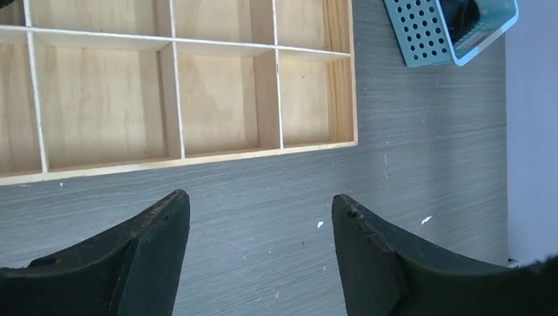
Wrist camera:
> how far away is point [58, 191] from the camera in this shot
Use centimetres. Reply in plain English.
That's 30.0 centimeters.
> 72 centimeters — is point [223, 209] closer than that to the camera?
yes
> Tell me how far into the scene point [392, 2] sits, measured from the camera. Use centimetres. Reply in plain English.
I'd say 50.0 centimeters.
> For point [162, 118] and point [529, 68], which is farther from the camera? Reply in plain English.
That would be point [529, 68].
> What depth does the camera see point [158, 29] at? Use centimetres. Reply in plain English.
Approximately 33.5 centimeters.
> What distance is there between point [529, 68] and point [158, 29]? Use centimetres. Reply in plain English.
roughly 72.5 centimeters
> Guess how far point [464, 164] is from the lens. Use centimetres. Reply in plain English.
65.3 centimeters.
